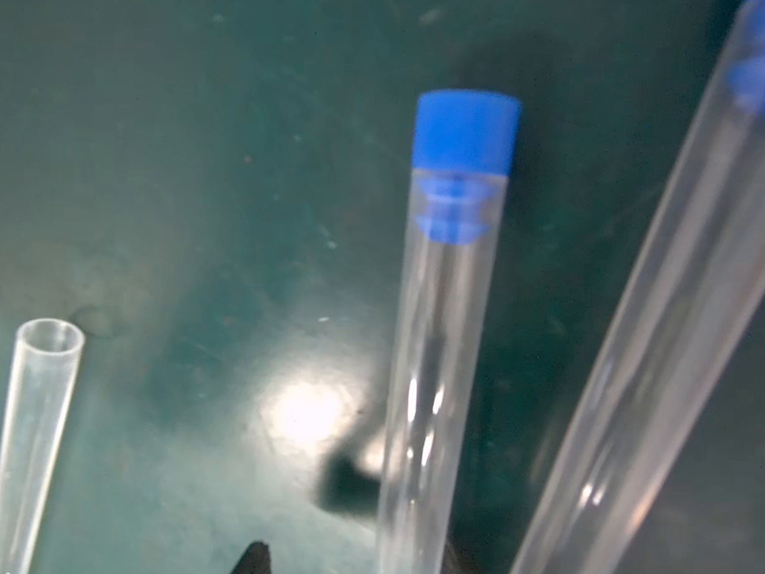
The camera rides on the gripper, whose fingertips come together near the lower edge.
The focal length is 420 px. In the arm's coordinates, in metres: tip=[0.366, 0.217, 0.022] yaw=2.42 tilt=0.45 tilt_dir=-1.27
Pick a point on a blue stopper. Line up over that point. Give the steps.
Blue stopper: at (465, 136)
Spot straight below the gripper: (372, 526)
Offset right in the picture ≈ 0.019 m
Offset up in the picture ≈ 0.085 m
Picture right, in the arm's axes = (cos(yaw), sin(yaw)) = (cos(2.42), sin(2.42)) = (-0.751, 0.661)
Picture up, in the arm's axes = (-sin(yaw), cos(yaw)) = (-0.661, -0.751)
Move = offset right × picture right + offset up × picture up = 0.019 × (-0.751, 0.661) + 0.085 × (-0.661, -0.751) = (-0.070, -0.051) m
Target = tip + move = (0.366, 0.217) + (-0.070, -0.051) = (0.296, 0.166) m
Length of the move = √((-0.070)² + (-0.051)²) = 0.087 m
Lined up before the move (within 0.02 m)? 0.087 ≥ 0.02, so no
